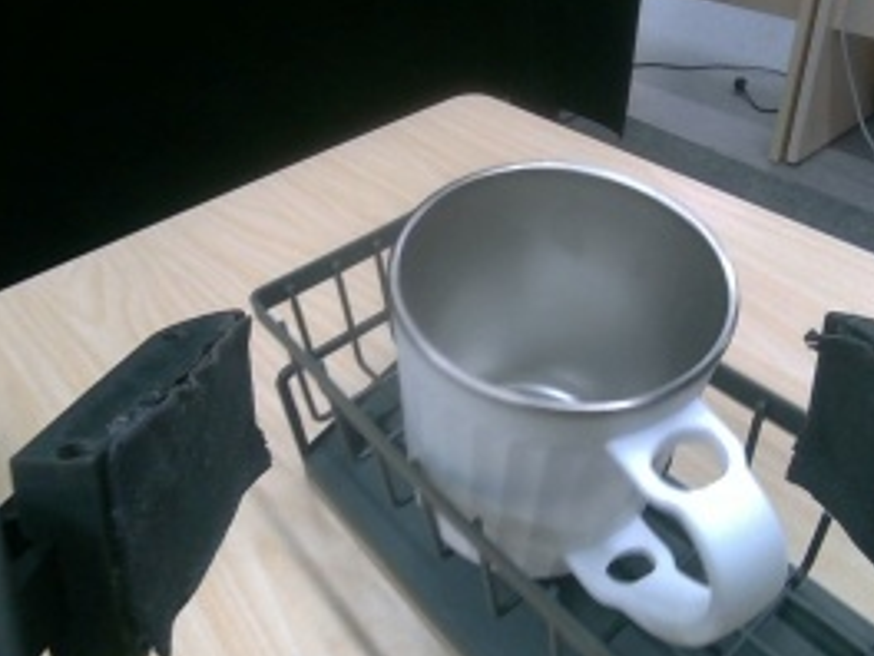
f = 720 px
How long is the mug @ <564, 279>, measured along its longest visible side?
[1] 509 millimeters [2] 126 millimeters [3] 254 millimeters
[2]
